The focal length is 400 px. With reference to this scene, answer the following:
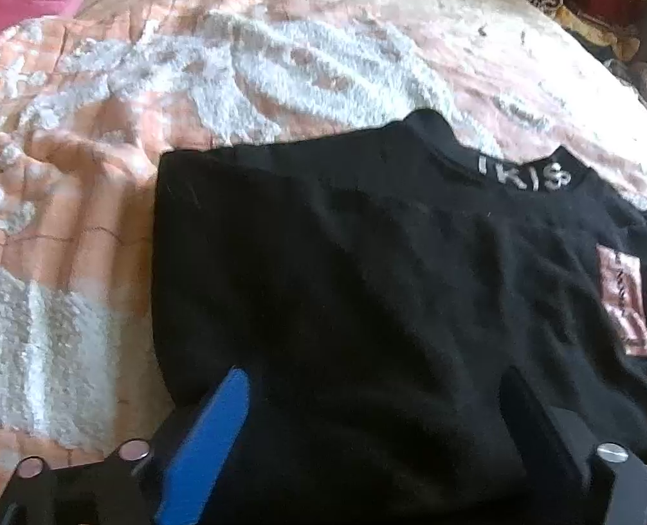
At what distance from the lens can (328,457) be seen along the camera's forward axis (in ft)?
0.347

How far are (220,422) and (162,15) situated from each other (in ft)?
1.337

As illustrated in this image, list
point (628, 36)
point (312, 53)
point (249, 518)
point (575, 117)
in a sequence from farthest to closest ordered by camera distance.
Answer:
point (628, 36)
point (575, 117)
point (312, 53)
point (249, 518)

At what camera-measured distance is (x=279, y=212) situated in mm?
159

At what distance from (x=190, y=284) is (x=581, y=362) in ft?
0.548

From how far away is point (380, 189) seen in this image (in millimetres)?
190

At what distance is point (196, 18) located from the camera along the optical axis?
1.091ft

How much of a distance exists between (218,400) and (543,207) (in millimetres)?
214

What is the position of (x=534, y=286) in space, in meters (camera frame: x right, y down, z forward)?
(0.097, 0.011, 0.165)

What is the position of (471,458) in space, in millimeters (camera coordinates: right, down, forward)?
(45, 61, 106)

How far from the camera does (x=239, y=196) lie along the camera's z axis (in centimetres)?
16.1

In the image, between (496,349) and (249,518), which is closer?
(249,518)

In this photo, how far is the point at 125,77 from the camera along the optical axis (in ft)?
0.840

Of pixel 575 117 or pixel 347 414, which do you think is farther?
pixel 575 117

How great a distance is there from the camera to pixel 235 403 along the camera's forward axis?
0.102 metres

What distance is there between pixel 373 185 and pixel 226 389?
12.7cm

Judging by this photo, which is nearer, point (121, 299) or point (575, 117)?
point (121, 299)

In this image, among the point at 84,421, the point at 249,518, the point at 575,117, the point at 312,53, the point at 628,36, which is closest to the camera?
the point at 249,518

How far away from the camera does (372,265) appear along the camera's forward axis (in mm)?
150

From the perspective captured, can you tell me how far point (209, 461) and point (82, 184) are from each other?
0.515 feet

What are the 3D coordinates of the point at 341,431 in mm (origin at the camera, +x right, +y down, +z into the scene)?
(4, 50, 110)

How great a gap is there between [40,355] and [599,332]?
9.83 inches

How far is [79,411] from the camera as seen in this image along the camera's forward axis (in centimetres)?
11.9
